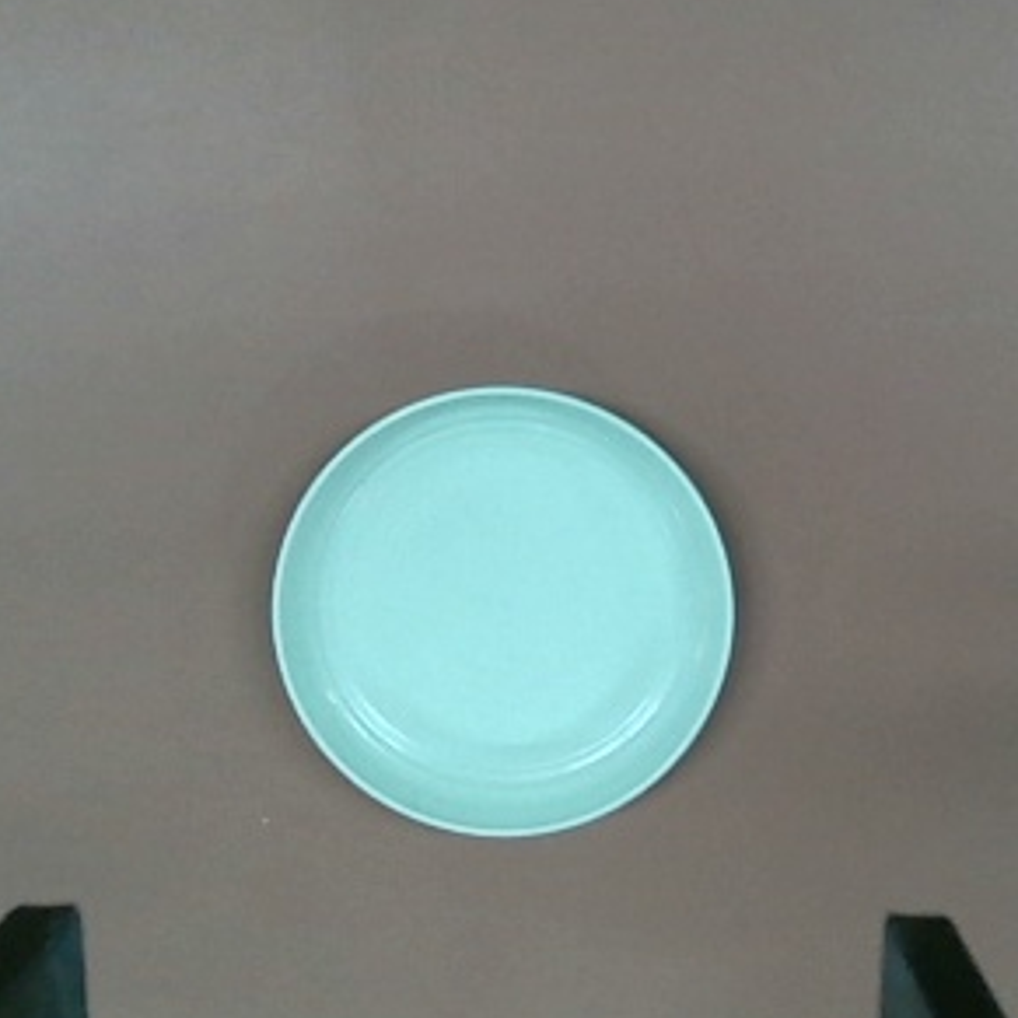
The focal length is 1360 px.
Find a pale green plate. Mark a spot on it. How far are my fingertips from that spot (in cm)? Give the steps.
Where the fingertips would meet: pixel (496, 946), depth ≈ 16.4 cm
Pale green plate: pixel (505, 613), depth ≈ 60.1 cm
Ahead = object depth - fingertip depth = 60.1 - 16.4 = 43.7 cm
Right of the fingertips ≈ -2.5 cm
Down from the fingertips ≈ 1.1 cm
Straight-line distance = sqrt(ahead^2 + right^2 + down^2) = sqrt(43.7^2 + (-2.5)^2 + 1.1^2) = 43.8 cm
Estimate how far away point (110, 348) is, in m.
0.59
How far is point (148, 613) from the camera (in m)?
0.61
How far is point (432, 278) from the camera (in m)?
0.59
